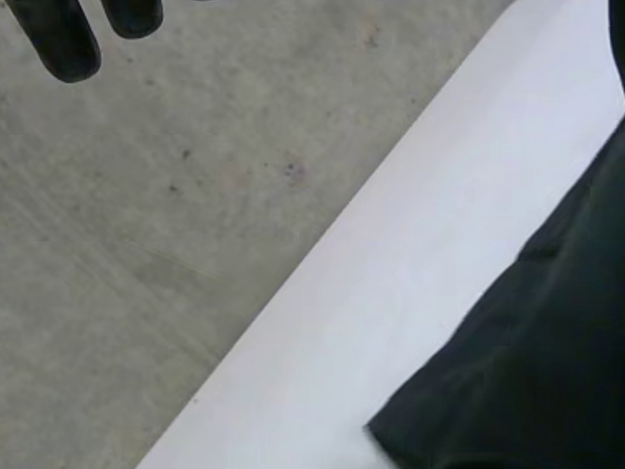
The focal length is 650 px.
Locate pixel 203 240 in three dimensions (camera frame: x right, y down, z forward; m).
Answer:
(-0.110, 0.005, 0.665)

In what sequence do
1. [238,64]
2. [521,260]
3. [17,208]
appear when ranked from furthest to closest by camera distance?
[238,64], [17,208], [521,260]

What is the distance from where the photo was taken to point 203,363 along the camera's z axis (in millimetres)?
650

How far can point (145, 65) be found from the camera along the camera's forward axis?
2.158 feet

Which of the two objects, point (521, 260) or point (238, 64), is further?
point (238, 64)

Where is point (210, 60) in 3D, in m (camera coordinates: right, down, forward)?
(-0.108, -0.185, 0.691)

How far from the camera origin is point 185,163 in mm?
665

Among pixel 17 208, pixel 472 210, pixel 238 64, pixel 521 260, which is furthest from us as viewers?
pixel 238 64

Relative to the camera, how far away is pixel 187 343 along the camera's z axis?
0.644 metres

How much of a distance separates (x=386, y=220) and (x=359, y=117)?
214 millimetres

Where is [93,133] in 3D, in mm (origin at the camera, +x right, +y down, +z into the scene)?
(-210, -97, 628)

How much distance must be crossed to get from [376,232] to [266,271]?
0.496ft

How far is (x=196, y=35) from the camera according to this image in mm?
687

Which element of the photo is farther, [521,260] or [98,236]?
[98,236]

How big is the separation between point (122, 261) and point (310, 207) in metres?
0.212

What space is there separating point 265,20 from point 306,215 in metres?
0.223

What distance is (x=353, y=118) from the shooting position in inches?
30.13

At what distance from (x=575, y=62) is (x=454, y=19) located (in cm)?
35.6

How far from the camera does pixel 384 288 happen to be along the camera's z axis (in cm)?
48.2

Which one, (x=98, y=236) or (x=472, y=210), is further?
(x=98, y=236)

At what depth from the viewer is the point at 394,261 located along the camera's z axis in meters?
0.506

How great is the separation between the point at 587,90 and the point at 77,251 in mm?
458

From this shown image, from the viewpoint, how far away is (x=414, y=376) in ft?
1.138
